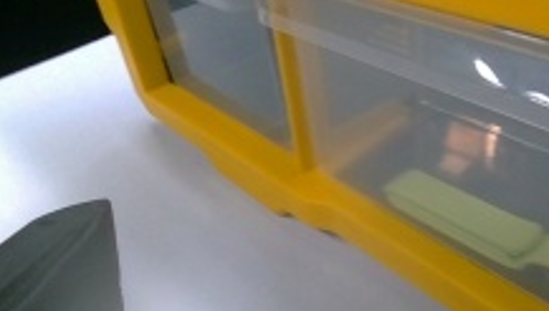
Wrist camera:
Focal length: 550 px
z offset the point at (163,165) from the point at (441,152) ... 12.3 cm
the point at (287,213) depth (from camera) ... 23.5 cm
the point at (530,34) z distance from camera ... 11.1 cm
the point at (294,24) depth (from camera) ... 16.7 cm
range to the point at (474,150) ... 15.0 cm
the point at (370,102) depth ... 17.7 cm
line length the point at (287,213) to the point at (163,165) ... 8.2 cm
3D dist the point at (441,152) to the point at (474,150) ... 1.3 cm
